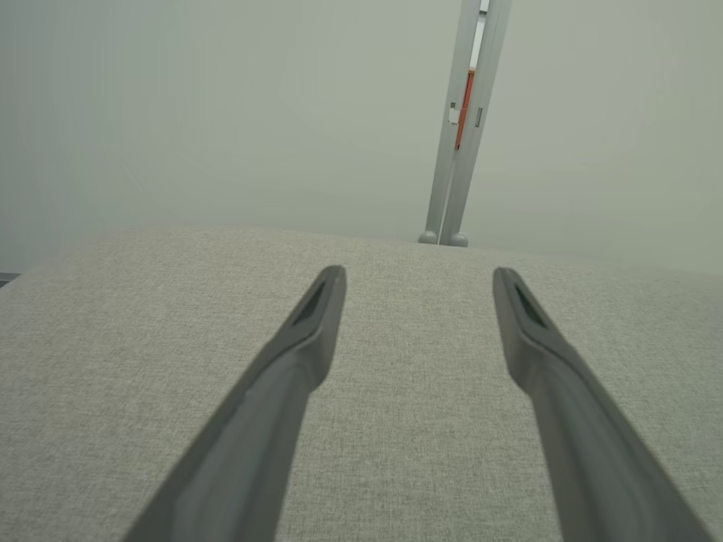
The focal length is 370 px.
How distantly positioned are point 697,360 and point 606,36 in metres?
0.593

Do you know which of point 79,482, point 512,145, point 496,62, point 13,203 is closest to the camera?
point 79,482

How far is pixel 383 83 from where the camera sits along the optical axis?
64.6 centimetres

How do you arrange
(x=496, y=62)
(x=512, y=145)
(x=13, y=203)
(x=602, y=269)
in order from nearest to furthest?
(x=602, y=269), (x=496, y=62), (x=512, y=145), (x=13, y=203)

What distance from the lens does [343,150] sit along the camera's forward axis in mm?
711

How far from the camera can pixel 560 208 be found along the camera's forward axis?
0.744 m

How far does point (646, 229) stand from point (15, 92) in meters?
1.281

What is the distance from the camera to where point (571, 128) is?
65.9 centimetres

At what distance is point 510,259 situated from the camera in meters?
0.441

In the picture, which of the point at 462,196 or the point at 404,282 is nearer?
the point at 404,282

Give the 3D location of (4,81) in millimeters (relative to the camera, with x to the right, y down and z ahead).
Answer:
(-625, -331, 667)

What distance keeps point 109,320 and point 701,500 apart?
0.420 m

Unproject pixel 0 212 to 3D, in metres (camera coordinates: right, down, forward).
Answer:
(-0.726, -0.118, 0.789)

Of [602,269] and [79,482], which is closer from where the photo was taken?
[79,482]

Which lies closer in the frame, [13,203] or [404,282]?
[404,282]

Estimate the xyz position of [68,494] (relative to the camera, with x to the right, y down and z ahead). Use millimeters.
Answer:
(-145, 111, 195)

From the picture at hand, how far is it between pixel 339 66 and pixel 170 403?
0.597 meters

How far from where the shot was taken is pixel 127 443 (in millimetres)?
218

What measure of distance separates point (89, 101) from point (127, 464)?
720mm

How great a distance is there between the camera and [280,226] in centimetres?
79.4

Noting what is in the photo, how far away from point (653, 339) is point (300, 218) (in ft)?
2.114

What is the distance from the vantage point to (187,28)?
2.027 feet

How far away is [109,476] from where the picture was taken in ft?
0.664
